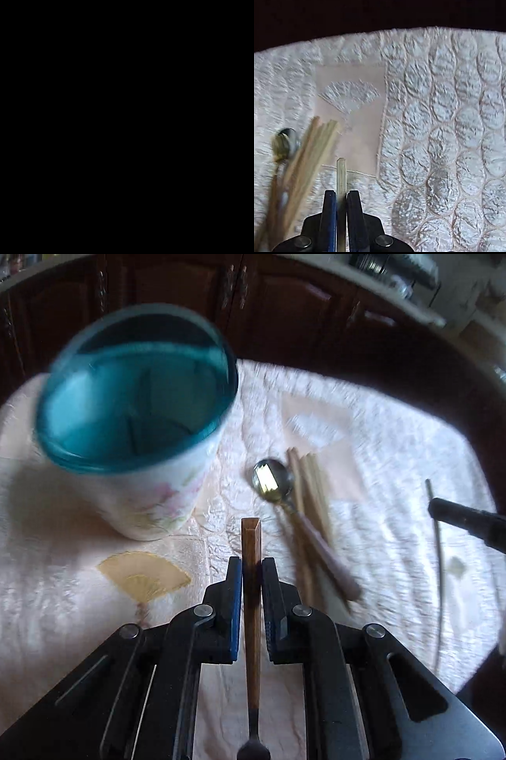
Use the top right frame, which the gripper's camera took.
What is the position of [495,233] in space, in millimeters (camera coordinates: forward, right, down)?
(160, 107, 89)

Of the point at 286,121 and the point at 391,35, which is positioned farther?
the point at 286,121

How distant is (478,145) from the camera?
0.690ft

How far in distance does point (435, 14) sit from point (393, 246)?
853mm

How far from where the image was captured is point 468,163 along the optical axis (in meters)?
0.204

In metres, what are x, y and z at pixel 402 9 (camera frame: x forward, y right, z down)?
(0.761, 0.102, -0.441)

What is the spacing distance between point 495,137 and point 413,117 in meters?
0.092

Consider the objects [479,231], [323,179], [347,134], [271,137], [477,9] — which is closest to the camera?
[479,231]

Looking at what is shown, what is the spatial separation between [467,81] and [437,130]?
65mm

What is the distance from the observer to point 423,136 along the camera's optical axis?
0.748ft

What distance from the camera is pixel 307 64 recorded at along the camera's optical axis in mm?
284

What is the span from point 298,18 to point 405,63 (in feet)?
2.582

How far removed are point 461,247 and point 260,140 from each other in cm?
27.9

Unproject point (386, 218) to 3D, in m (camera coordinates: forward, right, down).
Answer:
(0.189, 0.008, 0.082)

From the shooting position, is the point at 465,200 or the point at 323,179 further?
the point at 323,179

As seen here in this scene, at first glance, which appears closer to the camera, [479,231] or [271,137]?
[479,231]

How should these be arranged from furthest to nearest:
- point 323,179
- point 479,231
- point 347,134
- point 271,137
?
1. point 271,137
2. point 347,134
3. point 323,179
4. point 479,231

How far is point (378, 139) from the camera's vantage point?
0.237 meters

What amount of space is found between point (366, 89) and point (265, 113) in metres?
0.158

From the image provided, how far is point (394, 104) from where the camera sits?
25.0 centimetres

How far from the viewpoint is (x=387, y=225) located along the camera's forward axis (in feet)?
0.605

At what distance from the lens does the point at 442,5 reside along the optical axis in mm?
719

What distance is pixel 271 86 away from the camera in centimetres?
30.1
